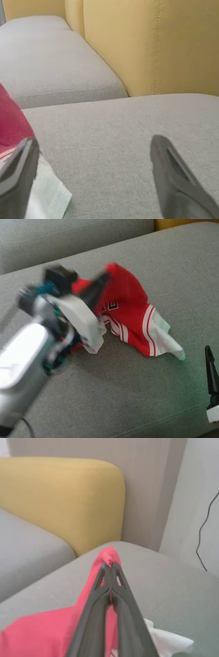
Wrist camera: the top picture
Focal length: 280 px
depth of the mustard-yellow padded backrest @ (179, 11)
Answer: Roughly 64.5 cm.
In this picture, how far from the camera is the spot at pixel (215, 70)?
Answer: Approximately 71.2 cm.
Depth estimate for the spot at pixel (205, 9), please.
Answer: Estimated at 65.1 cm.
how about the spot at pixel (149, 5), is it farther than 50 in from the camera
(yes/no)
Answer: No.
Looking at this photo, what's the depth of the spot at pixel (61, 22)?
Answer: I'd say 220.0 cm.
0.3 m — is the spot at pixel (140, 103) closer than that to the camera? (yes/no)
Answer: No.
